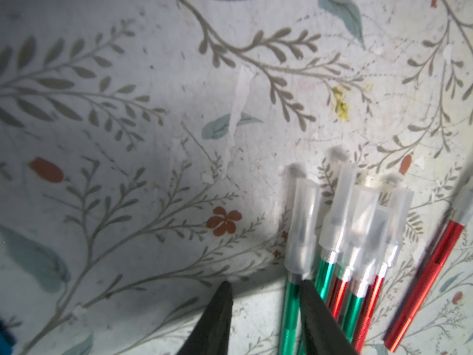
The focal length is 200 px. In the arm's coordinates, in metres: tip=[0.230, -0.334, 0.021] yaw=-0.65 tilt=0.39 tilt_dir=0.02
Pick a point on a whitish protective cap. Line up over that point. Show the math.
Whitish protective cap: at (302, 239)
Going straight down, the gripper lands at: (260, 281)
Gap right in the picture ≈ 0.019 m
Gap up in the picture ≈ 0.021 m
Picture right, in the arm's axes = (cos(yaw), sin(yaw)) = (cos(-0.65), sin(-0.65)) = (0.796, -0.605)
Picture up, in the arm's axes = (-sin(yaw), cos(yaw)) = (0.605, 0.796)
Move = gap right × picture right + gap up × picture up = 0.019 × (0.796, -0.605) + 0.021 × (0.605, 0.796) = (0.028, 0.005) m
New position = tip + move = (0.230, -0.334) + (0.028, 0.005) = (0.258, -0.329) m
Distance to move = √(0.028² + 0.005²) = 0.028 m
Lined up before moving (within 0.02 m)? 0.028 ≥ 0.02, so no
